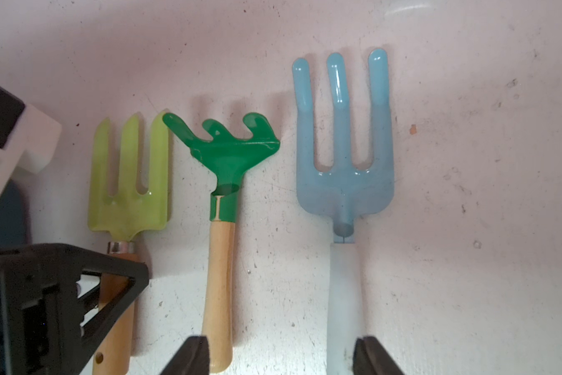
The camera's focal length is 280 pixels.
[request] For the next grasp on the pale wooden handle at [218, 334], shift left or shift right?
[reply] left
[request] For the next grasp on the pale blue hand fork, shift left or shift right?
[reply] right
[request] How far past the fingertips, in the pointing direction, is the pale wooden handle at [218, 334] (inches)?
[reply] 2.4 inches
[request] What advance is still needed to bring the fingertips level with the pale blue hand fork (inches)?
[reply] 4.0 inches
